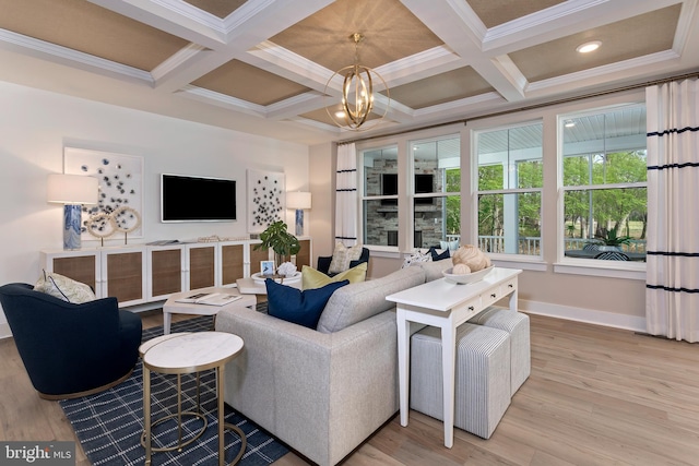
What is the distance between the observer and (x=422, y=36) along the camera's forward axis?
2.82m

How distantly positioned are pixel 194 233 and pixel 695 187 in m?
5.72

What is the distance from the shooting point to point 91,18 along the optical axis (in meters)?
2.50

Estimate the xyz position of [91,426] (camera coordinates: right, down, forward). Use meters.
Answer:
(-1.52, 1.14, 2.05)

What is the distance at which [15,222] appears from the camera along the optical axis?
11.8 feet

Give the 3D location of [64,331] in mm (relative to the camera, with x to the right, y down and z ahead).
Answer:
(-1835, 634, 2246)

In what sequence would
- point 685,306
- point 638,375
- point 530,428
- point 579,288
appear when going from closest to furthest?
point 530,428
point 638,375
point 685,306
point 579,288

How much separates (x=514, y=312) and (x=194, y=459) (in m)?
2.33

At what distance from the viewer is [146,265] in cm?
413

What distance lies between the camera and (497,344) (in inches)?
80.7

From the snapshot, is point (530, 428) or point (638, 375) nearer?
point (530, 428)

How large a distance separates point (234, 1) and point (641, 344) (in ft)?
14.7

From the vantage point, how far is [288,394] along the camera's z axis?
5.82 ft

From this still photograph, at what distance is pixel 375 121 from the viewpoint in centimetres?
512

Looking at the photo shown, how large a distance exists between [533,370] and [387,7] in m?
2.94

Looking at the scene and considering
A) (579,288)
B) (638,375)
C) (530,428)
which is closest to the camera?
(530,428)

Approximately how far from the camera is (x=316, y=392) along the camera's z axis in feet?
5.39

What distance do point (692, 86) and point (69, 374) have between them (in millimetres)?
5667

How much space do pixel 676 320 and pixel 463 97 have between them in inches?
126

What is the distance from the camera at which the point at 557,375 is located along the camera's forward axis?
267cm

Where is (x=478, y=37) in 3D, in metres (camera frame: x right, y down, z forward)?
(1.00, -1.51, 2.69)

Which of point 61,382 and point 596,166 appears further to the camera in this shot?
point 596,166

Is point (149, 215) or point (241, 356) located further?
point (149, 215)
